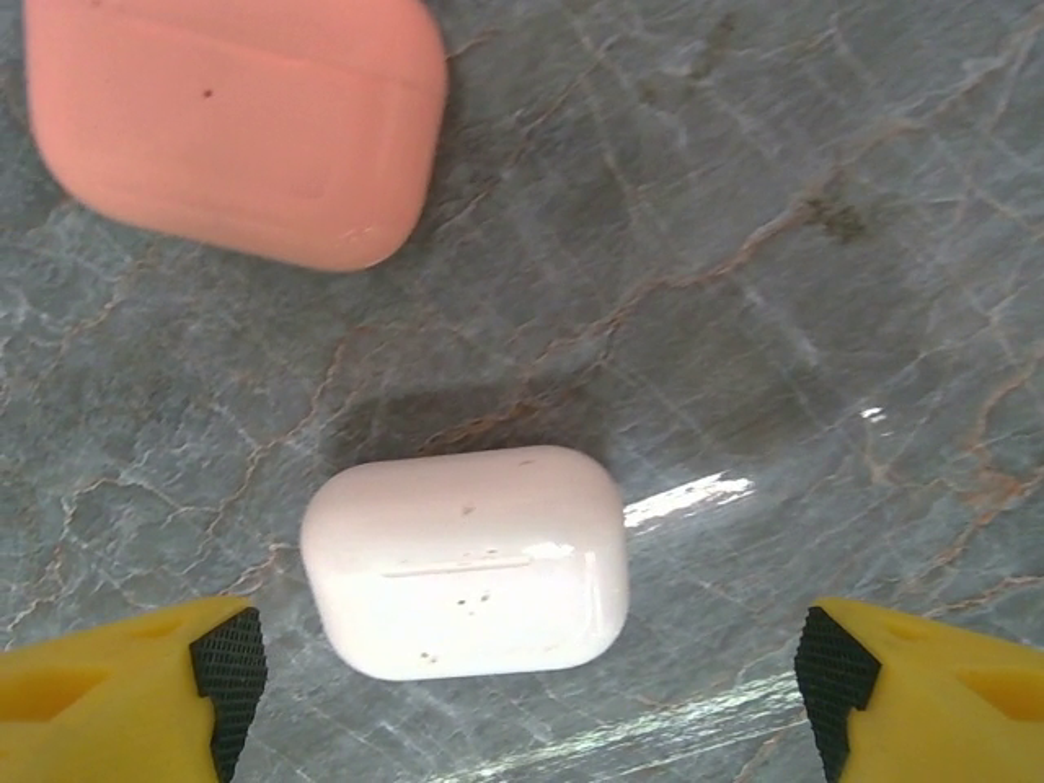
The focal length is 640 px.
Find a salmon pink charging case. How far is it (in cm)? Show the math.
Pixel: (252, 126)
Endpoints: (35, 135), (436, 135)
Size in the image = 436 − 35 = 401 px
Real size ≈ 5.9 cm
Distance from the camera = focal length × real size ÷ size in the image = 640 × 5.9 ÷ 401 = 9.4 cm
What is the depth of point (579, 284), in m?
0.115
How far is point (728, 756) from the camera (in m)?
0.147
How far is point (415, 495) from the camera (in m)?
0.110
